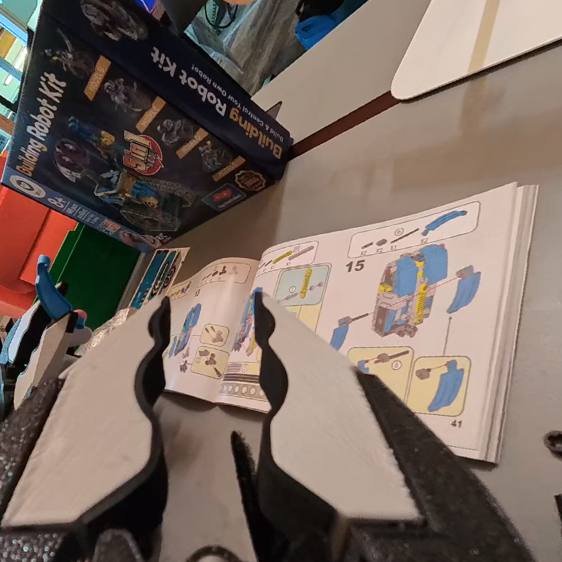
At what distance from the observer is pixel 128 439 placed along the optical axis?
0.068 meters

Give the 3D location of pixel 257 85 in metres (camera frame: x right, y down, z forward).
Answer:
(-0.196, -1.257, 2.719)

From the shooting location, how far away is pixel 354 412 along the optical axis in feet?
0.273

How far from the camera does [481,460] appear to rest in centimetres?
15.0

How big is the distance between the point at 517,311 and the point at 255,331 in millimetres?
111

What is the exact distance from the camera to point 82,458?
0.206 ft

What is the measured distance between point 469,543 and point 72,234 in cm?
83.8

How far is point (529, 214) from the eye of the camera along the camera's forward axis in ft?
0.635

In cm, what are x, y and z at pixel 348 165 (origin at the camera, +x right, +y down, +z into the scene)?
(4.7, -8.4, 31.8)

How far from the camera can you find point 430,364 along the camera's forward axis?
0.182m

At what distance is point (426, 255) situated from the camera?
21.7cm

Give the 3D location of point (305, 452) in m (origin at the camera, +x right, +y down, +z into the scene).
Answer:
(0.004, 0.034, 0.071)

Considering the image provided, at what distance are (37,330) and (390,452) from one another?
0.974 ft

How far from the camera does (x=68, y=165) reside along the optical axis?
414mm

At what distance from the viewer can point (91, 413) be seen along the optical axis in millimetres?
73
